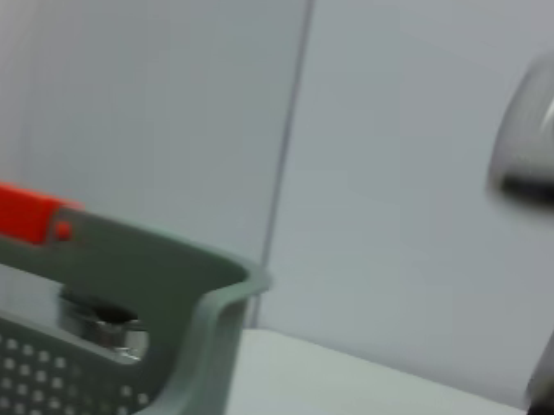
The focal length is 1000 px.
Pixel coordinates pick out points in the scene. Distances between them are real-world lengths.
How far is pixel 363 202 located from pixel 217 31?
0.23 meters

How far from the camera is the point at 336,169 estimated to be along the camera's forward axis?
3.149ft

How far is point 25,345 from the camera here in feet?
1.55

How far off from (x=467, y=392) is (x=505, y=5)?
0.34 m

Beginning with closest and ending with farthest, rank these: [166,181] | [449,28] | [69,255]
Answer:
1. [69,255]
2. [166,181]
3. [449,28]

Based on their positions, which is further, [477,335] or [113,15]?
[477,335]

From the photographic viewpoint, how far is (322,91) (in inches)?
37.75

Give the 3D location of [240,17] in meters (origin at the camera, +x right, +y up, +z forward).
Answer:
(-0.031, 0.157, 0.841)

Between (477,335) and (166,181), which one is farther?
(477,335)

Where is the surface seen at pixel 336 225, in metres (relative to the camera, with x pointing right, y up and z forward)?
(0.057, -0.017, 0.965)

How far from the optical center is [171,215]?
80.8 cm

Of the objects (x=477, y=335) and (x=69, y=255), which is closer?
(x=69, y=255)

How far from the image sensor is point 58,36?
2.070 feet

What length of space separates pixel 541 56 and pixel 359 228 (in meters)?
0.22

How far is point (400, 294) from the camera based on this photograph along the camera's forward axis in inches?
37.33

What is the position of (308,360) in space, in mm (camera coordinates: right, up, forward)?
(30, -142, 929)

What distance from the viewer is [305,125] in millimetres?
967

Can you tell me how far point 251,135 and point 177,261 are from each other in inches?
19.25

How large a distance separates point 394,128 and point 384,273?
0.14 m

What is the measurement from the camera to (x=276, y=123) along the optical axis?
949 millimetres

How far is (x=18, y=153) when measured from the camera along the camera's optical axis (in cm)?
62.0

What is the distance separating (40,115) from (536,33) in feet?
1.50

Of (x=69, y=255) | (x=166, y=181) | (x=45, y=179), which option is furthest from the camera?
(x=166, y=181)
